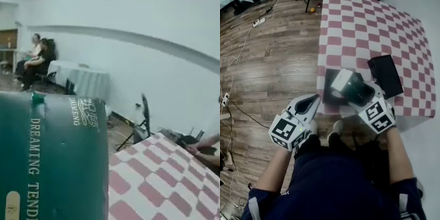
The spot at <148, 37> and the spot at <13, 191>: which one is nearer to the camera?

spot at <13, 191>

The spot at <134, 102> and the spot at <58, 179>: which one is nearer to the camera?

spot at <58, 179>

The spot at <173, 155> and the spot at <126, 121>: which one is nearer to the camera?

spot at <173, 155>

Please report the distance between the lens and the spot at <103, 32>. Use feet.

9.5

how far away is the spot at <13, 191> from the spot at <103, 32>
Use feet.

10.4

